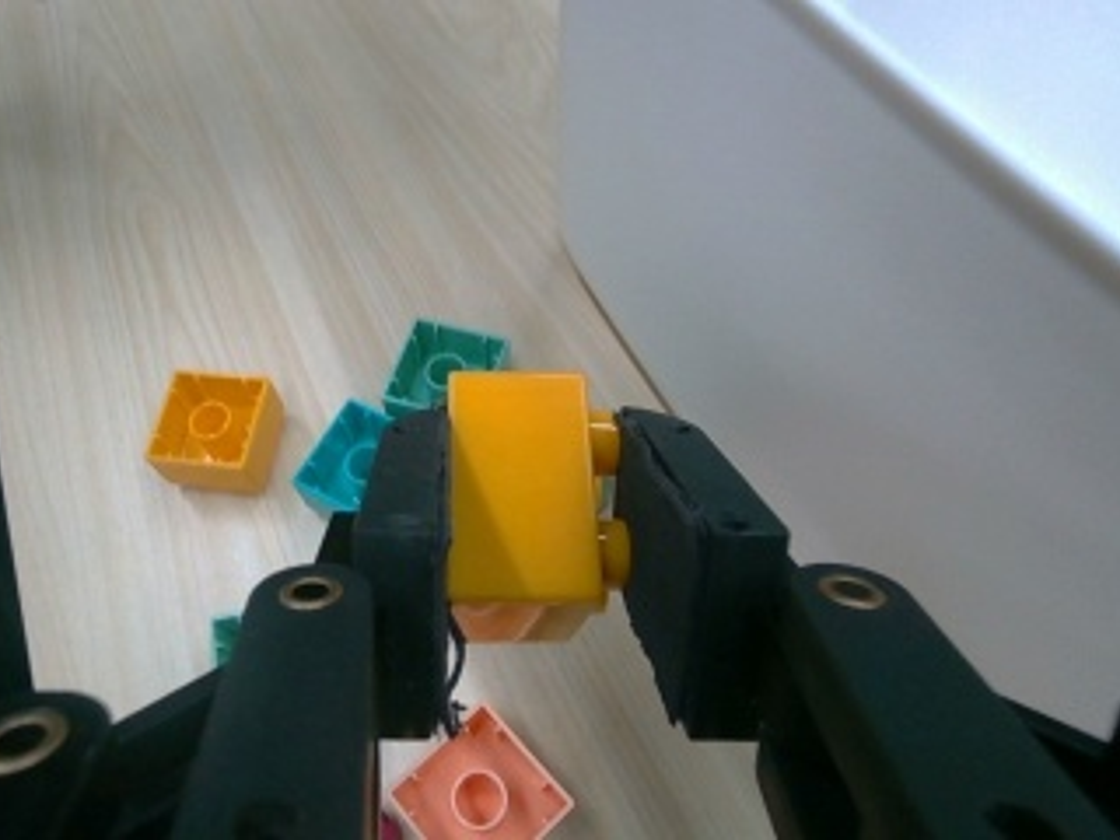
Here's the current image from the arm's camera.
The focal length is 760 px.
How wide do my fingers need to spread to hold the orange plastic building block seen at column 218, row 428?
3.6 cm

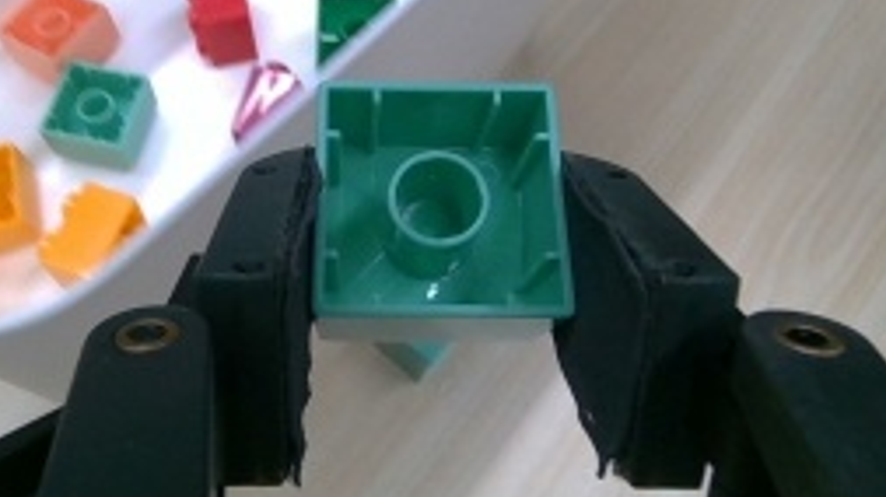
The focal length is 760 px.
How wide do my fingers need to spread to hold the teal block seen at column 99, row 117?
3.6 cm

